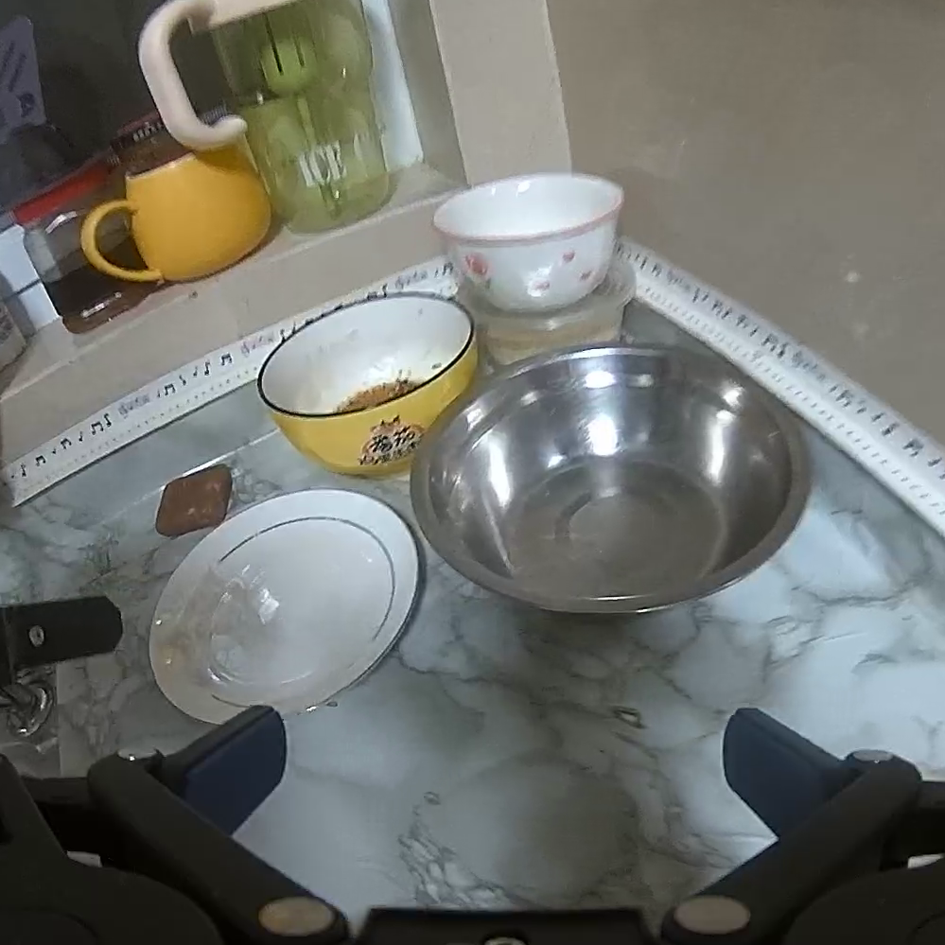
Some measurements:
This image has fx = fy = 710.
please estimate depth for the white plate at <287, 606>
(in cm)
36.0 centimetres

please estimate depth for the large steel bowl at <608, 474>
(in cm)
38.5 centimetres

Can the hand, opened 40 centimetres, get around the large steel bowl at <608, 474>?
yep

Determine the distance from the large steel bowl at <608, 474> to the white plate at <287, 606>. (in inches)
7.4 inches

